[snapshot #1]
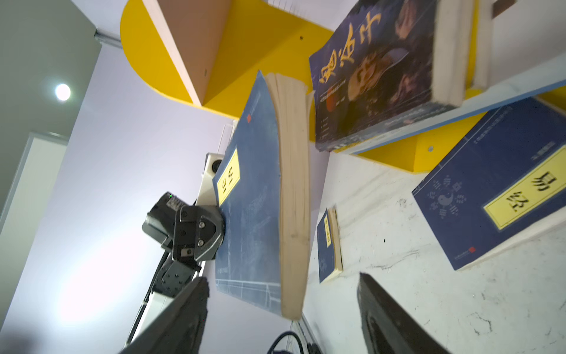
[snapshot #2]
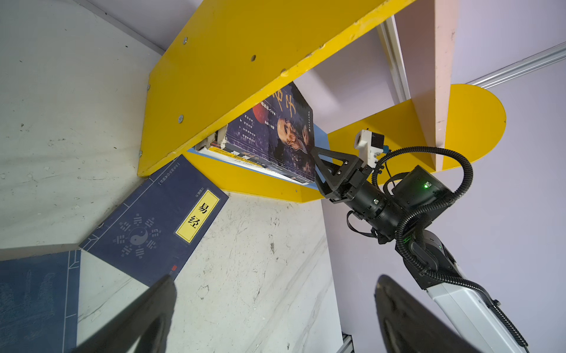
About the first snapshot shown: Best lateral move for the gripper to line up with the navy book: right.
